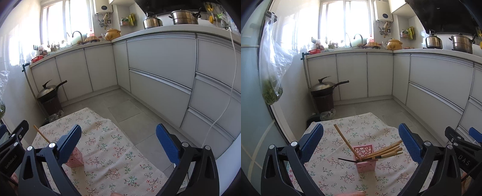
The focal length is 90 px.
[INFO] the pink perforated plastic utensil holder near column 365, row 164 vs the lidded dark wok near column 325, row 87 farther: The lidded dark wok
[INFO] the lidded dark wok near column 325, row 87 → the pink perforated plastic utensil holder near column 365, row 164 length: 849 millimeters
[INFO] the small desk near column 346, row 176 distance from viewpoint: 264 millimeters
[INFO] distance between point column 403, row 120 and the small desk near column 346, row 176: 892 millimeters
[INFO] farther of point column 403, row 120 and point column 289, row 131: Point column 403, row 120
